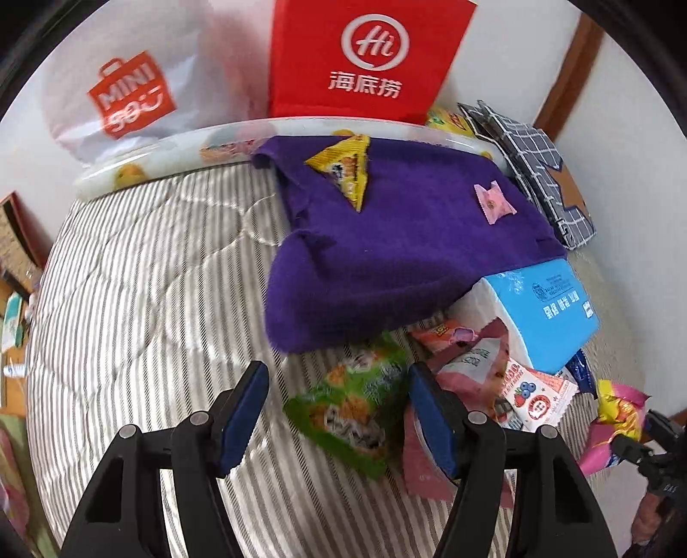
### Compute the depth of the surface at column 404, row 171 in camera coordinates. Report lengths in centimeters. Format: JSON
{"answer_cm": 29.3}

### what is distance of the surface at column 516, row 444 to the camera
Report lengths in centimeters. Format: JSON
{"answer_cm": 6.1}

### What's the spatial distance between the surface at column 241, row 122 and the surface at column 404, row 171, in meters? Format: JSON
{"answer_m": 0.202}

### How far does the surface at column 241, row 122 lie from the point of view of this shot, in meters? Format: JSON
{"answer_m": 0.223}

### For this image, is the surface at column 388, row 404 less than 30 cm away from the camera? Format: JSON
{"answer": true}

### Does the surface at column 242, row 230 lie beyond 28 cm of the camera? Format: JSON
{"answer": false}

